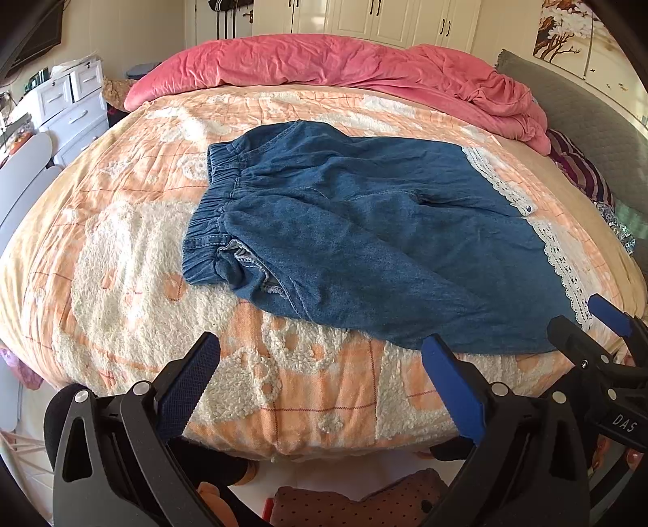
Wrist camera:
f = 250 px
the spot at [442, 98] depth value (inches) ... 25.3
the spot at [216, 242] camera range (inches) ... 7.0
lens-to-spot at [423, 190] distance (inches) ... 10.1
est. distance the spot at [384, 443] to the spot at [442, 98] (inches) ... 37.4
